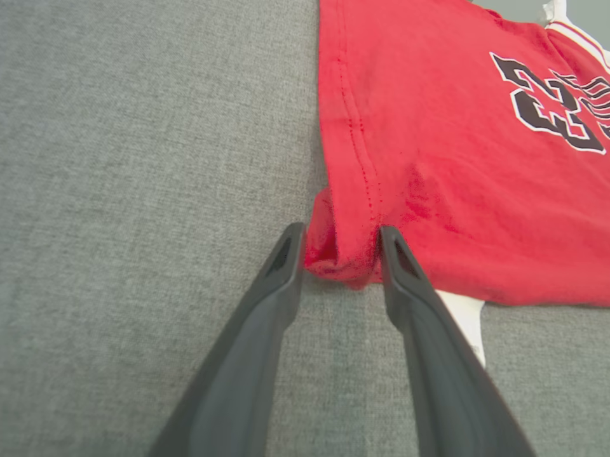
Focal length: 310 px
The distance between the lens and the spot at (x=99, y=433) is 3 inches.
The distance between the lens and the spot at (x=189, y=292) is 4 inches.
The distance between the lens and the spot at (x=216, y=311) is 4 inches.
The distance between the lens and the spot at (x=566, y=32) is 11 inches.
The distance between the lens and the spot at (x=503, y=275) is 5 inches.
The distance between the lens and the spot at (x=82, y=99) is 5 inches.
